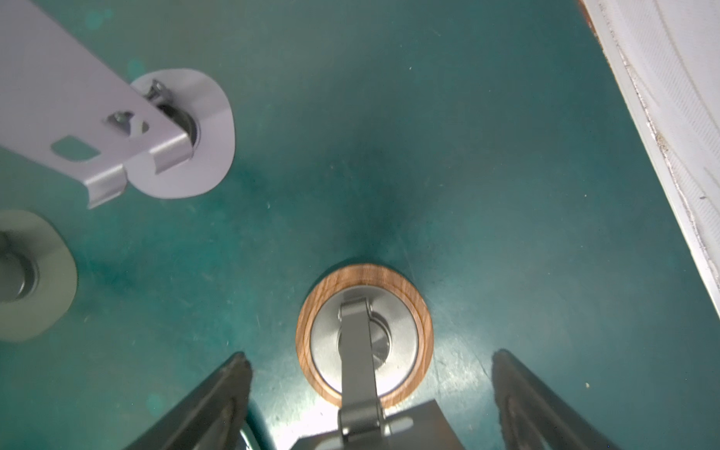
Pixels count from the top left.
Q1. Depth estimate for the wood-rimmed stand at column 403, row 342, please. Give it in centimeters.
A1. about 17.7 centimeters

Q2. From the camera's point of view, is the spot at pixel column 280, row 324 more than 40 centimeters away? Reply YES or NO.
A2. NO

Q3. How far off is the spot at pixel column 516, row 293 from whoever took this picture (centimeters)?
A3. about 18.1 centimeters

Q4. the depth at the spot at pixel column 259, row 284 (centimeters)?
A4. about 18.8 centimeters

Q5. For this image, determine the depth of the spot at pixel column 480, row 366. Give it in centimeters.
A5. about 18.4 centimeters

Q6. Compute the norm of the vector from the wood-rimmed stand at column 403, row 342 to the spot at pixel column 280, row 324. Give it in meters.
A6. about 0.086 meters

